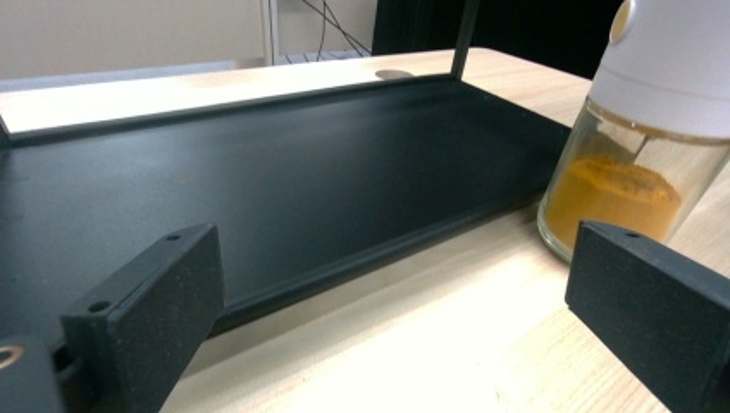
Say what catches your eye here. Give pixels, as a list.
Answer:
- jar (643,172)

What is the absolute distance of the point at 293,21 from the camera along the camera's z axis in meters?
1.38

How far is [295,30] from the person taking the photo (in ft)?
4.62

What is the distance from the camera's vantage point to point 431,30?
1.27 metres
